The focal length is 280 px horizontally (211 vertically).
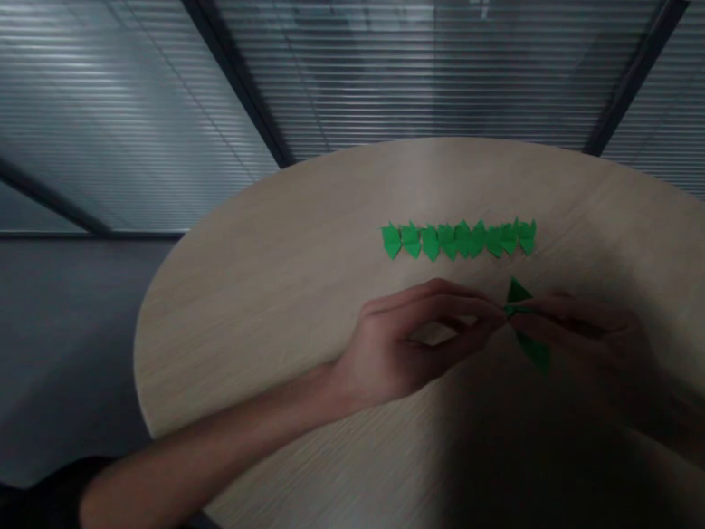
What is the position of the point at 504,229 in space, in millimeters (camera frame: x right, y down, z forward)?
(208, -63, 353)

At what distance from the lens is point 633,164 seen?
28.71 inches

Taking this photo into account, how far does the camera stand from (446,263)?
36.1 cm

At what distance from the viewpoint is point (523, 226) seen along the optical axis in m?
0.35

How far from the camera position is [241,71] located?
0.87 meters

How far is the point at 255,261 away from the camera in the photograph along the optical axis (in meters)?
0.43

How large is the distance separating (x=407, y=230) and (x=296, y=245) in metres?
0.16

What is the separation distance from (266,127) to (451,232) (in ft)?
3.06

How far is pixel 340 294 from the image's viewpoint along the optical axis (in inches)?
14.50

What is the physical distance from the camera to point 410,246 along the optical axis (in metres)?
0.39

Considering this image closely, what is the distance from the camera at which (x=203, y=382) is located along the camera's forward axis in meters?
0.32

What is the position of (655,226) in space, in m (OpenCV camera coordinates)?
(0.460, -0.072, 0.319)

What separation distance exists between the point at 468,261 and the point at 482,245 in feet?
0.13

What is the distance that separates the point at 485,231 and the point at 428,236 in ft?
0.27

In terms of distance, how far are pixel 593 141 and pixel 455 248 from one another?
3.005 feet

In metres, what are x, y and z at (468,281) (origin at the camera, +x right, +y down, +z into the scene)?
(0.144, 0.031, 0.339)

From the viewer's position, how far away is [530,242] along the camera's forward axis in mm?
351

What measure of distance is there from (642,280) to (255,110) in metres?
1.15
